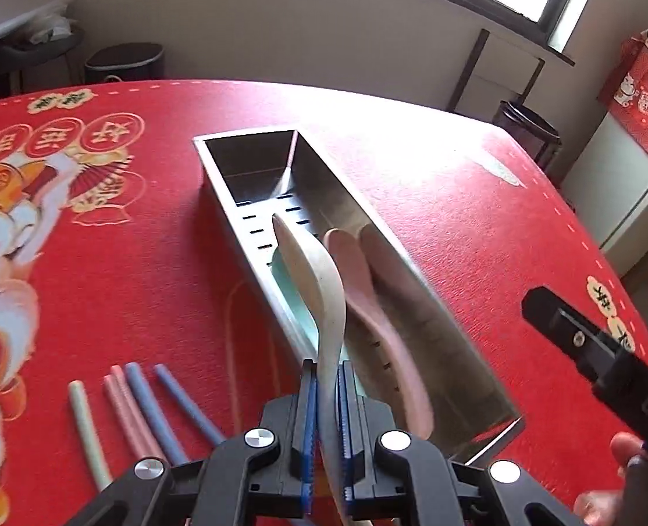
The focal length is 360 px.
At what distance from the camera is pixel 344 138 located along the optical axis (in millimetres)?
386

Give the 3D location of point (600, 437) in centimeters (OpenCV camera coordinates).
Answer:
(23.0, 14.2, 20.5)

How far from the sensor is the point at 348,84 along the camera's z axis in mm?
1166

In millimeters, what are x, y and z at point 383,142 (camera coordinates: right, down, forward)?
(69, -141, 400)

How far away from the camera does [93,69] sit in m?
0.719

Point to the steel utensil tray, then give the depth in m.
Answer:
(451,333), 0.196 m

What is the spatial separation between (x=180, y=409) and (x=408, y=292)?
15.1 cm

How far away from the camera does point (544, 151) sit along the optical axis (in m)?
1.026

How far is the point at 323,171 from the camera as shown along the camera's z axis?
276 millimetres

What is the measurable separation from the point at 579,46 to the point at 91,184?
1822 millimetres

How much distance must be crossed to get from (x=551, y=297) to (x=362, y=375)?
117mm

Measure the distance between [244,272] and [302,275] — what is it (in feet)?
0.345

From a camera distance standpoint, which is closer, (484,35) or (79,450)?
(79,450)

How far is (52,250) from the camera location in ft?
0.677

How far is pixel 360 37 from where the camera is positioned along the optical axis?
1.030 m

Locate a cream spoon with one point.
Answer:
[314, 275]

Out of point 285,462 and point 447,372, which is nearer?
point 285,462

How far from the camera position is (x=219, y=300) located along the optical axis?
21.7 centimetres

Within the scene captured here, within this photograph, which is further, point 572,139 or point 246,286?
point 572,139
